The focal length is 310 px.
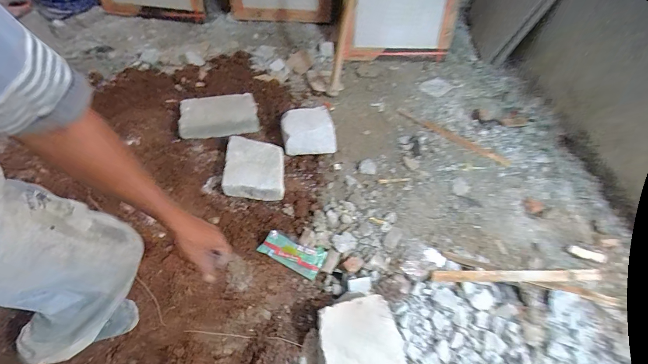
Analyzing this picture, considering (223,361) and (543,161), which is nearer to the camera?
(223,361)

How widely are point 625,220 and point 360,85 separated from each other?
1.195 meters

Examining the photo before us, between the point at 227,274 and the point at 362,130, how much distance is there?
2.730 feet

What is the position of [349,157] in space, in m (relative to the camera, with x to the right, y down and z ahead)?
(0.106, -0.103, 1.276)

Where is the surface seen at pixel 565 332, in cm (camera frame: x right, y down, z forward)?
(68.6, 42.8, 87.4)

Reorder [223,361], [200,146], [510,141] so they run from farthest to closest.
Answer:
[510,141], [200,146], [223,361]

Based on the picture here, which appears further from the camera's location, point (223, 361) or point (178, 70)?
point (178, 70)

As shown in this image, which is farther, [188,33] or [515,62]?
[188,33]

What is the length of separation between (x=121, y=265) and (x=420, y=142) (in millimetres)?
1146

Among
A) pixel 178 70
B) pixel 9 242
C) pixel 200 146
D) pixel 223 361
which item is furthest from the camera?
pixel 178 70

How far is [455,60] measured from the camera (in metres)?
1.728

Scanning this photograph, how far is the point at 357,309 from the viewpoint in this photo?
776 mm

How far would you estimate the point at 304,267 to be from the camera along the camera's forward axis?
939 millimetres

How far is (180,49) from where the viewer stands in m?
1.692

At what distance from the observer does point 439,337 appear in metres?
0.849

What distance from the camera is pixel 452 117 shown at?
1.484 m

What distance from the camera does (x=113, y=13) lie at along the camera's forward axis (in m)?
1.786

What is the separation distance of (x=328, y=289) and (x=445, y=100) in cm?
114.3

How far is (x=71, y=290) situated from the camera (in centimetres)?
55.4

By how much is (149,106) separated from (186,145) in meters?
0.358

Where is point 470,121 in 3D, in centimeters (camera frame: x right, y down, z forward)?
(68.6, -28.3, 144.4)

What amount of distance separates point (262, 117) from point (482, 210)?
96.5 cm

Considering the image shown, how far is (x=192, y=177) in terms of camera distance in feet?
3.751
